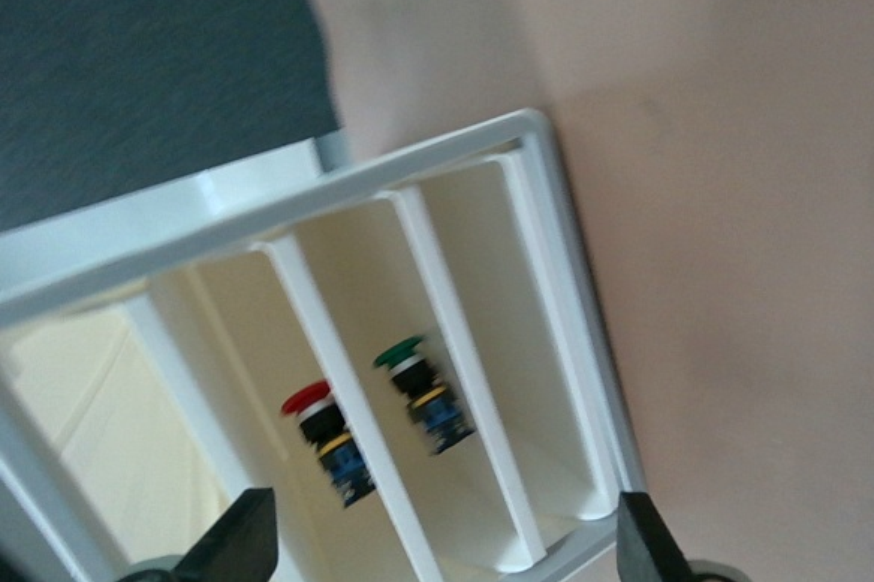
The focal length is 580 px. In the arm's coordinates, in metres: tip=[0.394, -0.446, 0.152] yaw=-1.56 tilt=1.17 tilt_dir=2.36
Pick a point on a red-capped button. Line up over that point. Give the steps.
Red-capped button: at (321, 440)
Spot straight below the gripper: (807, 310)
Error right in the picture ≈ -0.152 m
Error up in the picture ≈ -0.154 m
Picture right, in the arm's axes = (cos(yaw), sin(yaw)) = (cos(-1.56), sin(-1.56)) = (0.011, -1.000)
Picture up, in the arm's axes = (-sin(yaw), cos(yaw)) = (1.000, 0.011)
Move = error right * picture right + error up * picture up = -0.152 * (0.011, -1.000) + (-0.154) * (1.000, 0.011) = (-0.156, 0.150) m
New position = tip + move = (0.394, -0.446) + (-0.156, 0.150) = (0.238, -0.296) m
Distance to move = sqrt((-0.156)^2 + 0.150^2) = 0.216 m
Lined up before moving (within 0.02 m)? 0.216 >= 0.02, so no
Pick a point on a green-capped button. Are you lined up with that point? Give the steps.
Green-capped button: at (419, 397)
Spot straight below the gripper: (807, 310)
Error right in the picture ≈ -0.153 m
Error up in the picture ≈ -0.160 m
Picture right, in the arm's axes = (cos(yaw), sin(yaw)) = (cos(-1.56), sin(-1.56)) = (0.011, -1.000)
Picture up, in the arm's axes = (-sin(yaw), cos(yaw)) = (1.000, 0.011)
Move = error right * picture right + error up * picture up = -0.153 * (0.011, -1.000) + (-0.160) * (1.000, 0.011) = (-0.162, 0.151) m
New position = tip + move = (0.394, -0.446) + (-0.162, 0.151) = (0.232, -0.295) m
Distance to move = sqrt((-0.162)^2 + 0.151^2) = 0.221 m
Lined up (within 0.02 m)? 0.221 >= 0.02, so no
